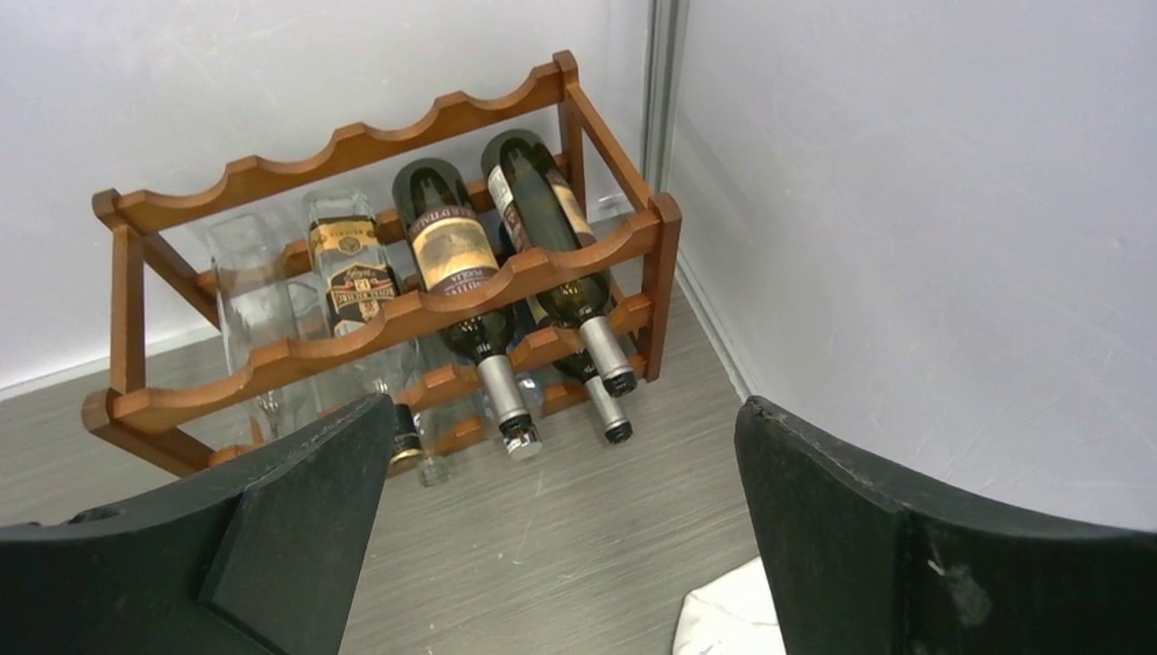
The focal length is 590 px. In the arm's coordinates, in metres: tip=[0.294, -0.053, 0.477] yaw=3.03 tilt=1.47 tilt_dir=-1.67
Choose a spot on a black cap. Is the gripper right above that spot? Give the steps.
Black cap: pixel (620, 385)
Where the gripper would land: (601, 639)
Offset right in the image: about 0.023 m
Offset up in the image: about 0.177 m
Image right, in the arm's axes = (cos(yaw), sin(yaw)) = (cos(3.03), sin(3.03)) = (-0.994, 0.111)
Image up, in the arm's axes = (-sin(yaw), cos(yaw)) = (-0.111, -0.994)
Move = offset right * image right + offset up * image up = 0.023 * (-0.994, 0.111) + 0.177 * (-0.111, -0.994) = (-0.043, -0.173) m
New position = tip + move = (0.294, -0.053) + (-0.043, -0.173) = (0.251, -0.226) m
Distance to move = sqrt((-0.043)^2 + (-0.173)^2) = 0.178 m
Lined up (within 0.02 m)? 0.178 >= 0.02, so no
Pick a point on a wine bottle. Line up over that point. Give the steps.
Wine bottle: pixel (347, 251)
Where the gripper would land: (601, 639)
Offset right in the image: about -0.219 m
Offset up in the image: about 0.293 m
Image right, in the arm's axes = (cos(yaw), sin(yaw)) = (cos(3.03), sin(3.03)) = (-0.994, 0.111)
Image up, in the arm's axes = (-sin(yaw), cos(yaw)) = (-0.111, -0.994)
Move = offset right * image right + offset up * image up = -0.219 * (-0.994, 0.111) + 0.293 * (-0.111, -0.994) = (0.185, -0.316) m
New position = tip + move = (0.294, -0.053) + (0.185, -0.316) = (0.479, -0.369) m
Distance to move = sqrt(0.185^2 + (-0.316)^2) = 0.366 m
Lined up before moving (within 0.02 m)? 0.366 >= 0.02, so no
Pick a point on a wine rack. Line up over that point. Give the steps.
Wine rack: pixel (134, 415)
Where the gripper would land: (601, 639)
Offset right in the image: about -0.302 m
Offset up in the image: about 0.104 m
Image right, in the arm's axes = (cos(yaw), sin(yaw)) = (cos(3.03), sin(3.03)) = (-0.994, 0.111)
Image up, in the arm's axes = (-sin(yaw), cos(yaw)) = (-0.111, -0.994)
Move = offset right * image right + offset up * image up = -0.302 * (-0.994, 0.111) + 0.104 * (-0.111, -0.994) = (0.289, -0.137) m
New position = tip + move = (0.294, -0.053) + (0.289, -0.137) = (0.583, -0.190) m
Distance to move = sqrt(0.289^2 + (-0.137)^2) = 0.320 m
Lined up before moving (within 0.02 m)? 0.320 >= 0.02, so no
